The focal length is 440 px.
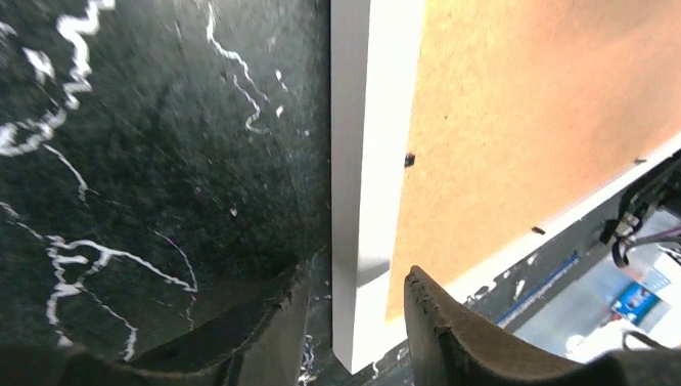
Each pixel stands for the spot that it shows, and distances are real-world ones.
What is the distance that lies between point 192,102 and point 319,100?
1.29 inches

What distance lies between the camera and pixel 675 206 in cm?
40.5

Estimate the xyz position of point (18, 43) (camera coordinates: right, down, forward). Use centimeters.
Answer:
(-5.1, -2.4, 7.3)

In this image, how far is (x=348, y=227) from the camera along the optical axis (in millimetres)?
137

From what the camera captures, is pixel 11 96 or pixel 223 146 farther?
pixel 223 146

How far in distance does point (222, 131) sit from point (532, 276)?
299 millimetres

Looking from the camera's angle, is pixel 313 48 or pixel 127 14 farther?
pixel 313 48

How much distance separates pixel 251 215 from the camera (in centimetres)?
12.2

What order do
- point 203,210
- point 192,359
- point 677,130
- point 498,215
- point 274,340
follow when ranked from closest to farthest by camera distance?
point 192,359, point 274,340, point 203,210, point 498,215, point 677,130

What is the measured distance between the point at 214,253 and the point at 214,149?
0.105 feet

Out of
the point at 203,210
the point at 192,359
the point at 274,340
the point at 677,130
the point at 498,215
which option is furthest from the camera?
the point at 677,130

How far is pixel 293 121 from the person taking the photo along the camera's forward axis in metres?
0.11

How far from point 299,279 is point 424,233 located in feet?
0.22

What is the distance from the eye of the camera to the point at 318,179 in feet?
0.43

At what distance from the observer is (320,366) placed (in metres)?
0.20

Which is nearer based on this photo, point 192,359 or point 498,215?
point 192,359

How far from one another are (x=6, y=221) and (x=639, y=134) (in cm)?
31.9

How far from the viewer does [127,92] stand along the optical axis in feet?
0.28

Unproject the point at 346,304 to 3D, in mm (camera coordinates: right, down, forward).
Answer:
(2, 41, 162)

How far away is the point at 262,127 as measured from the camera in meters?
0.11

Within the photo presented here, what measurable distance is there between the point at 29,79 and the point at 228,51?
0.116ft

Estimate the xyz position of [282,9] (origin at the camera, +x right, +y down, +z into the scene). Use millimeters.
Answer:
(-12, -39, 96)

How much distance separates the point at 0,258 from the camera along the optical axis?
89 millimetres
